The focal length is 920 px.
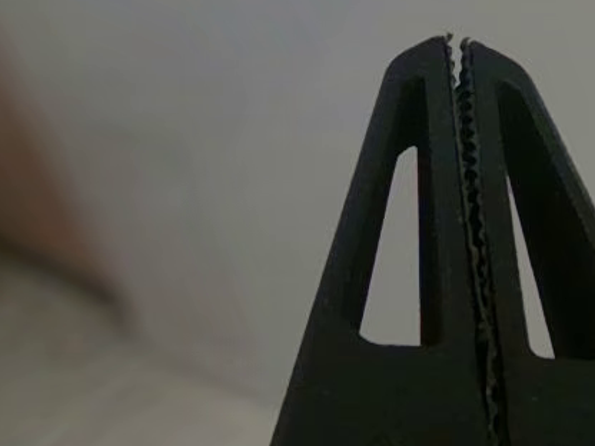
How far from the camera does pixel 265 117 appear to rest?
1.890 feet

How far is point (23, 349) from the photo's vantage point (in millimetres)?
1125

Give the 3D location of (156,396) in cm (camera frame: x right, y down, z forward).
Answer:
(-15.7, 19.3, 106.1)

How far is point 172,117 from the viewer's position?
2.061ft

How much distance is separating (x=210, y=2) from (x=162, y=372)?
0.645m

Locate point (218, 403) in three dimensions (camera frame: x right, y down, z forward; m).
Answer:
(-0.087, 0.198, 1.041)

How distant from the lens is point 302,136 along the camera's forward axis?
576 mm

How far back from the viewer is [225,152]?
63.4 centimetres

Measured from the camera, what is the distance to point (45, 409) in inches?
42.63

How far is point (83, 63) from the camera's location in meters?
0.628

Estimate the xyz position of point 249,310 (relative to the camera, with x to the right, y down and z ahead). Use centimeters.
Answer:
(-4.3, 7.9, 84.2)

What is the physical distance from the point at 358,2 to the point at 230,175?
231 millimetres

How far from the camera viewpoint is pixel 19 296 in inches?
45.67

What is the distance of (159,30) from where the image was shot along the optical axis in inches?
21.83

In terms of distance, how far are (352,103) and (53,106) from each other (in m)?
0.278
